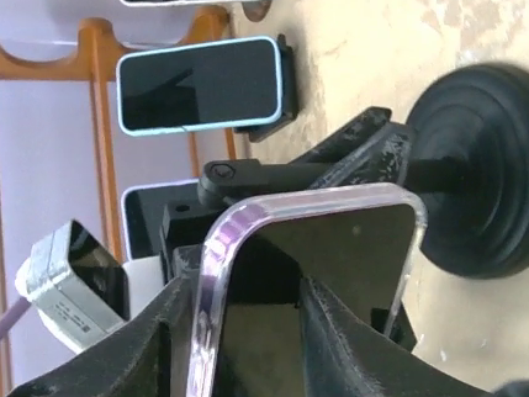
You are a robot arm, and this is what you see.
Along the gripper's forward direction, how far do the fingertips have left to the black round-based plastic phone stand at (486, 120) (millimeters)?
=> 122
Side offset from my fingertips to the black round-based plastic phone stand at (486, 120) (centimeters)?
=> right 11.5
